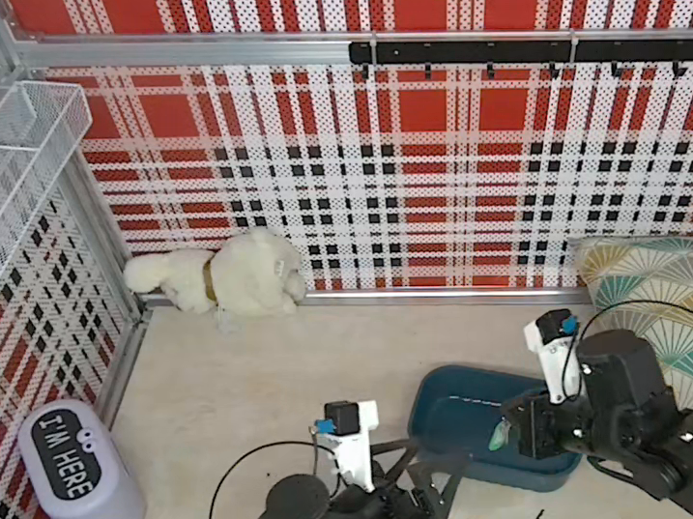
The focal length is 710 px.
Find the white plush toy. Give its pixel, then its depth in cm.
(254, 271), 113.6 cm
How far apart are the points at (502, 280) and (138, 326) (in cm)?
64.7
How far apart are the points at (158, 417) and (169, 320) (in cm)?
20.0
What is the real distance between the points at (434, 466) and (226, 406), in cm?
51.1
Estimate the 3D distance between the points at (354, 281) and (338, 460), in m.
0.63
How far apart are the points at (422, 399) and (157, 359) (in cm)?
46.7
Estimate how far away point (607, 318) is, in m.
1.05
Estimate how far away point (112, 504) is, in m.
0.88
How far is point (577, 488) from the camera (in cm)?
99.8
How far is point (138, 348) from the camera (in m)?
1.18
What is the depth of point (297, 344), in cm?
118.5
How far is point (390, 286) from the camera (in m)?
1.29
